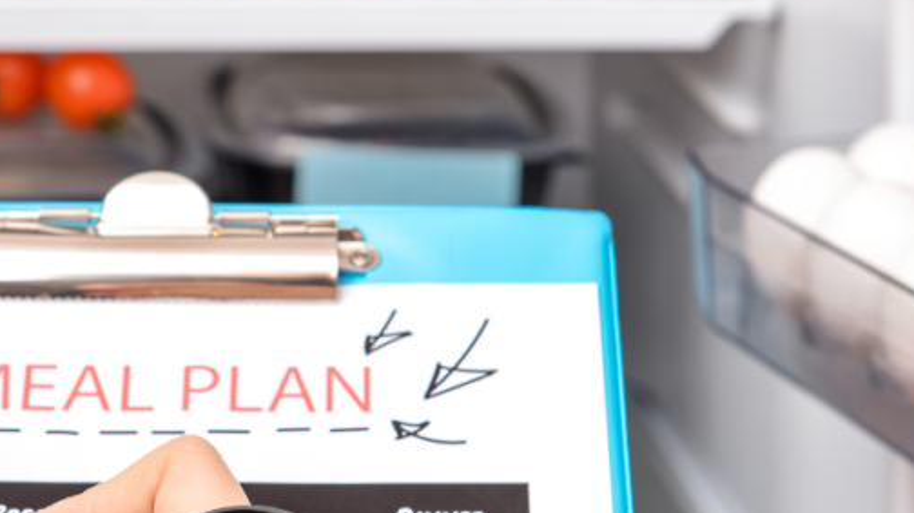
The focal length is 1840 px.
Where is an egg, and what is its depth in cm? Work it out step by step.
Position in the image: (798, 207)
Edges: (760, 285), (820, 147)
Size in the image = √((820 - 760)² + (285 - 147)²) = 150 px
Physical size ≈ 4.8 cm
Distance = focal length × physical size / size in the image = 1840 × 4.8 / 150 = 58.9 cm
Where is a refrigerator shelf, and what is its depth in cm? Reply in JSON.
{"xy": [155, 22], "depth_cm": 70.7}
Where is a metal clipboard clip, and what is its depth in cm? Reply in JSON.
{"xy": [153, 251], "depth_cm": 47.2}
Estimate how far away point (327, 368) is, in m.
0.463
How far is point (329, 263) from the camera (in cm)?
46.7
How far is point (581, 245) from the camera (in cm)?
47.2
